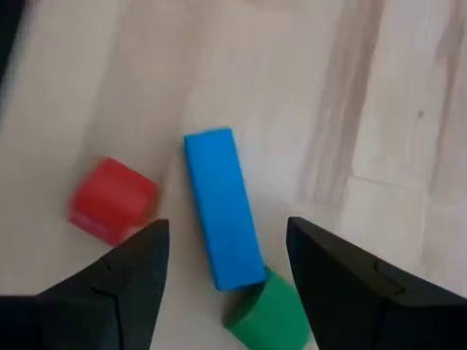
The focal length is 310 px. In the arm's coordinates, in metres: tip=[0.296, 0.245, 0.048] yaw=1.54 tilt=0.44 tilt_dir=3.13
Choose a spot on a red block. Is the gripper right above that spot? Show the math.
Red block: pixel (115, 197)
Where the gripper would land: (224, 223)
Gap right in the image ≈ -0.047 m
Gap up in the image ≈ 0.012 m
Image right, in the arm's axes = (cos(yaw), sin(yaw)) = (cos(1.54), sin(1.54)) = (0.031, 1.000)
Image up, in the arm's axes = (-sin(yaw), cos(yaw)) = (-1.000, 0.031)
Move = gap right · image right + gap up · image up = -0.047 · (0.031, 1.000) + 0.012 · (-1.000, 0.031) = (-0.013, -0.047) m
Goal = tip + move = (0.296, 0.245) + (-0.013, -0.047) = (0.283, 0.198) m
Length of the move = √((-0.013)² + (-0.047)²) = 0.049 m
Lined up (within 0.02 m)? 0.049 ≥ 0.02, so no
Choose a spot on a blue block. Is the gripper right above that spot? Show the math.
Blue block: pixel (235, 262)
Where the gripper would land: (224, 223)
Gap right in the image ≈ 0.006 m
Gap up in the image ≈ -0.018 m
Image right, in the arm's axes = (cos(yaw), sin(yaw)) = (cos(1.54), sin(1.54)) = (0.031, 1.000)
Image up, in the arm's axes = (-sin(yaw), cos(yaw)) = (-1.000, 0.031)
Move = gap right · image right + gap up · image up = 0.006 · (0.031, 1.000) + (-0.018) · (-1.000, 0.031) = (0.018, 0.005) m
Goal = tip + move = (0.296, 0.245) + (0.018, 0.005) = (0.314, 0.250) m
Length of the move = √(0.018² + 0.005²) = 0.019 m
Lined up (within 0.02 m)? 0.019 < 0.02, so yes
